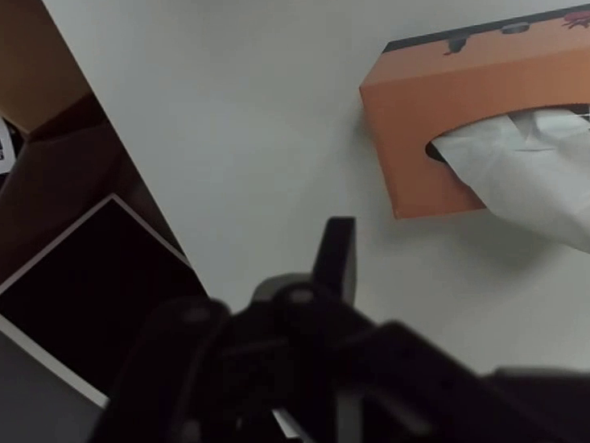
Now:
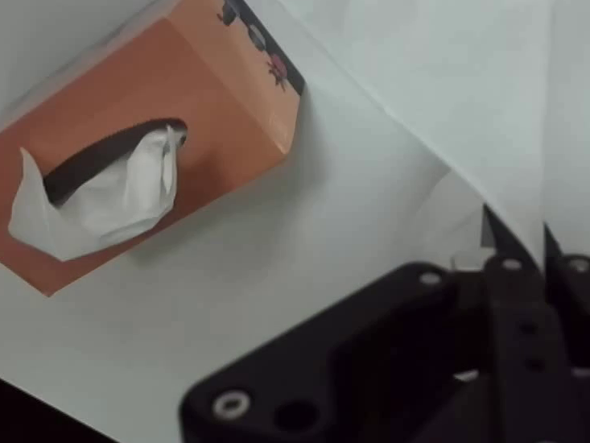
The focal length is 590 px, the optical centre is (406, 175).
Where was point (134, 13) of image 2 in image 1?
[563, 9]
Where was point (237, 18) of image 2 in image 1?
out of view
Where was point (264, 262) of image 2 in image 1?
[512, 268]
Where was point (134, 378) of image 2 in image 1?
hidden
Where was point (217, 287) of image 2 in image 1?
[454, 273]
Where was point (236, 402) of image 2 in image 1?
on the gripper
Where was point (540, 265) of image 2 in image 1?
on the gripper
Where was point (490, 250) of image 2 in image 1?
on the gripper
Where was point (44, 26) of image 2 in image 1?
out of view
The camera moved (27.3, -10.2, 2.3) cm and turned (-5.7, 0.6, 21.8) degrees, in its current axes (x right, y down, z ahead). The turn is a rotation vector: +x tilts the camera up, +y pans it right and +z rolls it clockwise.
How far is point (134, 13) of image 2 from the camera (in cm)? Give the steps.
Same point in image 1: (563, 9)
Lens distortion: small
Without the rotation = (563, 9) rotated by (5.7, -0.6, -21.8) degrees = (476, -102)
Shift in x = 476 − 134 = 342 px
Pixels from centre = 476 − 406 = 70 px
Depth = (focal length × move right − pixels from centre × move ahead) ÷ shift = (590 × 27.3 − 70 × 2.3) ÷ 342 = (16107 − 161) ÷ 342 = 15946 ÷ 342 = 46.6 cm
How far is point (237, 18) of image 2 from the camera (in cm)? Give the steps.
Same point in image 1: out of view, so can't triangulate
Estimated depth ≈ 43.3 cm
